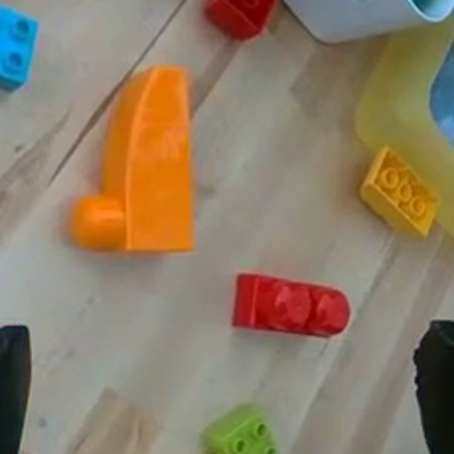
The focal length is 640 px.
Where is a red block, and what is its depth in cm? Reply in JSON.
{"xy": [291, 304], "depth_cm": 35.7}
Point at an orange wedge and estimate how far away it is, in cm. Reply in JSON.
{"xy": [154, 162], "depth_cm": 31.9}
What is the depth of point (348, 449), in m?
0.43
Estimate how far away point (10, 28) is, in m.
0.29
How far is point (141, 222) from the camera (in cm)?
31.5
